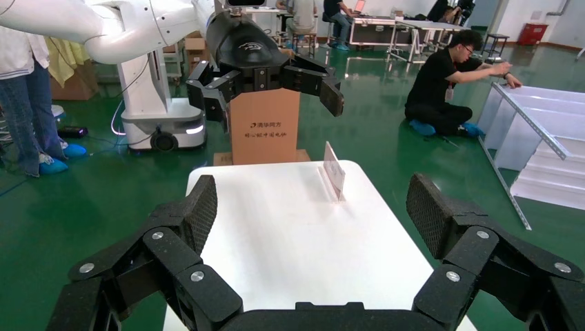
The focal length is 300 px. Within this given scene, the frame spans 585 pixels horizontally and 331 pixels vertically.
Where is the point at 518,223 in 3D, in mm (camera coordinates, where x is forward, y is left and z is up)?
(1884, -1416, -348)

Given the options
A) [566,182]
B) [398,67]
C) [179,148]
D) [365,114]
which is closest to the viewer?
[566,182]

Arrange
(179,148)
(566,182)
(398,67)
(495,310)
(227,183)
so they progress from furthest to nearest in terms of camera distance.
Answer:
(398,67) > (179,148) > (566,182) > (495,310) > (227,183)

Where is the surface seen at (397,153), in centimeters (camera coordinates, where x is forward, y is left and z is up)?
(262.2, -90.0, 13.4)

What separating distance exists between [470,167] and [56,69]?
380.4cm

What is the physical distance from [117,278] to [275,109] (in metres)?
1.787

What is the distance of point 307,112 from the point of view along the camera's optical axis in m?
3.364

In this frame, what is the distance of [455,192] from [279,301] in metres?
1.951

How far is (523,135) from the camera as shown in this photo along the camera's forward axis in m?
2.284

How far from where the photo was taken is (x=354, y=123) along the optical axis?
10.270 feet

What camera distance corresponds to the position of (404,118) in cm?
324.3

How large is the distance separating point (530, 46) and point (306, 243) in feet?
24.030

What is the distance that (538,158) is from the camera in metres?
1.949

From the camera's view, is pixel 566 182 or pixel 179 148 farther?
pixel 179 148

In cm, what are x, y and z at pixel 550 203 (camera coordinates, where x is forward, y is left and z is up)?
(206.7, -177.9, -24.3)

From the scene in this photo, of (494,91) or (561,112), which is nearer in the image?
(561,112)

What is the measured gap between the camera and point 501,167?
2.466 metres

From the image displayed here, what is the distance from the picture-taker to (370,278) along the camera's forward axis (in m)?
0.662

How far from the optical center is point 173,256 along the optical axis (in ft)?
0.292

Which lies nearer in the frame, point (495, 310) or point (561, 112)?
point (495, 310)

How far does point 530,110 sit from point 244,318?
115.17 inches

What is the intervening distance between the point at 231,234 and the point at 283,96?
118.9 centimetres

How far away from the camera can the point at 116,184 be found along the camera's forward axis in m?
2.132
